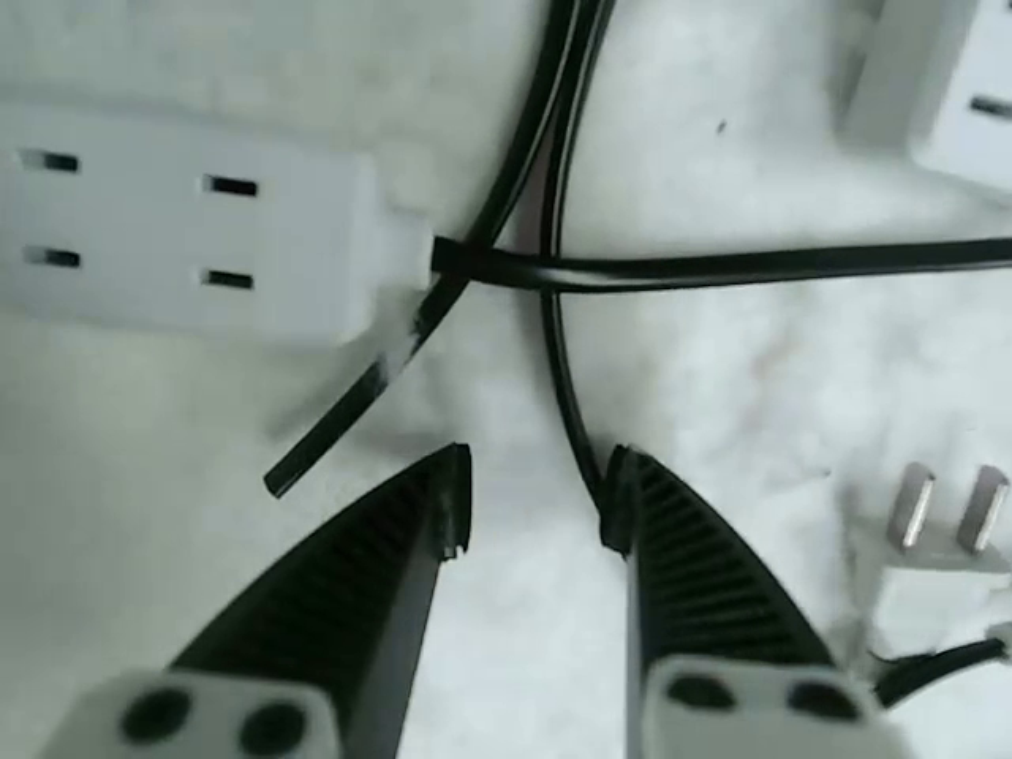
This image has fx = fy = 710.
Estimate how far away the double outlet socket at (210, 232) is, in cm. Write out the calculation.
Real size ≈ 2.7 cm
Opposite edges: (199, 329), (223, 125)
Apparent size = sqrt((223 - 199)^2 + (329 - 125)^2) = 205 px
Depth = focal length * real size / apparent size = 710 * 2.7 / 205 = 9.4 cm
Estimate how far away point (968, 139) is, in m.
0.092
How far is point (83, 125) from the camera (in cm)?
8.8
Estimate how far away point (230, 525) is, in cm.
12.4
